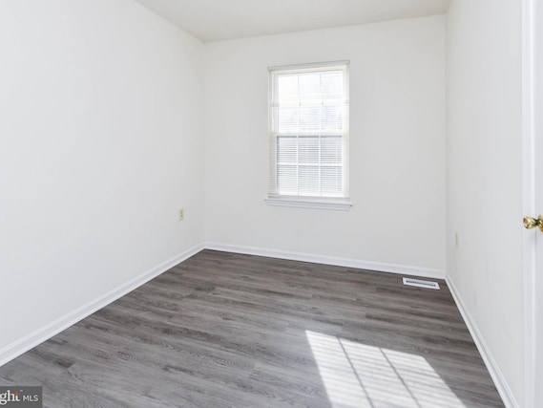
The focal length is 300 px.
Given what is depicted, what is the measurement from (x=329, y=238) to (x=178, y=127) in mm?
2040

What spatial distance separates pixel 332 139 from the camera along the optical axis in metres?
3.26

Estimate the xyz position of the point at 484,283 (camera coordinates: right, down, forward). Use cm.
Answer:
(127, 47, 177)

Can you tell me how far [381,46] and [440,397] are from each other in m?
2.95

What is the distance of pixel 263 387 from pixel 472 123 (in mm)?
2052

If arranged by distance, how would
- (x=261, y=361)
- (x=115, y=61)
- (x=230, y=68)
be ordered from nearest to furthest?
(x=261, y=361) < (x=115, y=61) < (x=230, y=68)

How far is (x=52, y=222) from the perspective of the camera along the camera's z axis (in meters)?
2.08

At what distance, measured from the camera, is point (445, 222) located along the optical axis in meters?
2.92

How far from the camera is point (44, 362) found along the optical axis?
1.81 m

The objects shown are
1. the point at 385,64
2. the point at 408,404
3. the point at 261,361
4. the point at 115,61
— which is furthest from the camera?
the point at 385,64

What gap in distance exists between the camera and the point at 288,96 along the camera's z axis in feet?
11.1

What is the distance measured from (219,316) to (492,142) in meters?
2.08

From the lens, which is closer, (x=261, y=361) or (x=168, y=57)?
(x=261, y=361)

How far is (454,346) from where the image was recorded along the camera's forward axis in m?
1.87

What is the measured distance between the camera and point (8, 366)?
1783 millimetres

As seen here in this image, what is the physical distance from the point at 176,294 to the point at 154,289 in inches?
9.7

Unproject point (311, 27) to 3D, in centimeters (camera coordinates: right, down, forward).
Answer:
(42, -183, 315)

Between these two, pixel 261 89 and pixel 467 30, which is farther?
pixel 261 89

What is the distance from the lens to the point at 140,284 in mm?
2872

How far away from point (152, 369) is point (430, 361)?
1.59 metres

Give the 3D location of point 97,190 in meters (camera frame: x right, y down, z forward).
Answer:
(-1.35, -0.10, 2.41)

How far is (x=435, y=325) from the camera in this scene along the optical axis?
2.12m

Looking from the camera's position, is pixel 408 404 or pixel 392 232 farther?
pixel 392 232
